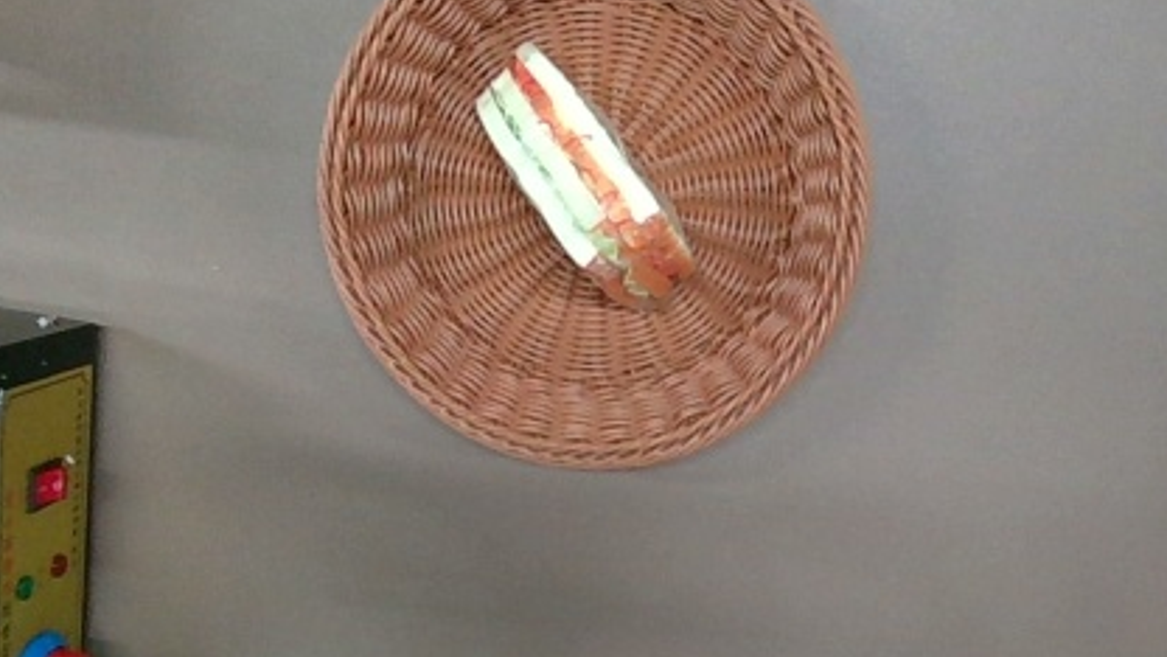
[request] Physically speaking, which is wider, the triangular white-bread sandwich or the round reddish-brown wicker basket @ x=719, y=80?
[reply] round reddish-brown wicker basket
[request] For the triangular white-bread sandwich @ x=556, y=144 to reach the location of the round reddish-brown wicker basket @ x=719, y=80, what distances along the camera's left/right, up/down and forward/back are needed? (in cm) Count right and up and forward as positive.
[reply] +8.4, +5.4, +6.4
